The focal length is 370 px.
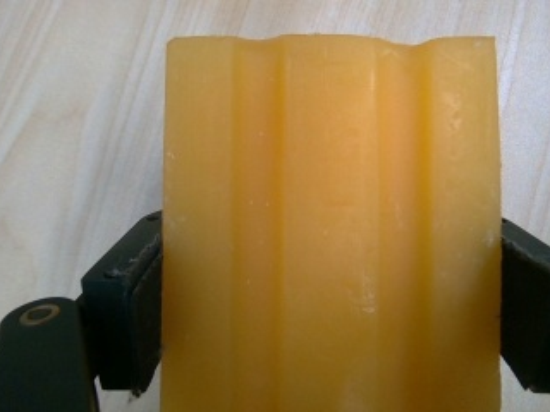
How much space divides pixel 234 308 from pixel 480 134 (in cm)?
5.9

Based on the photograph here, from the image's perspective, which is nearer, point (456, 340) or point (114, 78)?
point (456, 340)

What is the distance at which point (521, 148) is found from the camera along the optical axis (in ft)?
0.457

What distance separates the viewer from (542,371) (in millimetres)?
67

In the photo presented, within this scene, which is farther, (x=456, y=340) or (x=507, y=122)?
(x=507, y=122)

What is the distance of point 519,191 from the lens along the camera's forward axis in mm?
138

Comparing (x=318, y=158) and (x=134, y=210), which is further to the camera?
(x=134, y=210)

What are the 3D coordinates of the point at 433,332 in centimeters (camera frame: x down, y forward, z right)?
(2.4, 7.1, 3.1)

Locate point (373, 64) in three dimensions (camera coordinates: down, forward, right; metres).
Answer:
(-0.027, 0.071, 0.019)

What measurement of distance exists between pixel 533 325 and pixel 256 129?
64mm

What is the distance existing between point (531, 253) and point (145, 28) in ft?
0.514

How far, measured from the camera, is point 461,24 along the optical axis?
0.479ft

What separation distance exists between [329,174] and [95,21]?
140 millimetres

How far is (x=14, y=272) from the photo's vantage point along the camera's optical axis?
147mm

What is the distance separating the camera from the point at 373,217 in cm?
7.1

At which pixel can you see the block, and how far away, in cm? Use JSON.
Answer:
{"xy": [327, 232], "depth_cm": 7.0}

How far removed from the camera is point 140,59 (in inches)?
6.03

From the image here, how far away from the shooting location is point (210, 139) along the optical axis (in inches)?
2.87
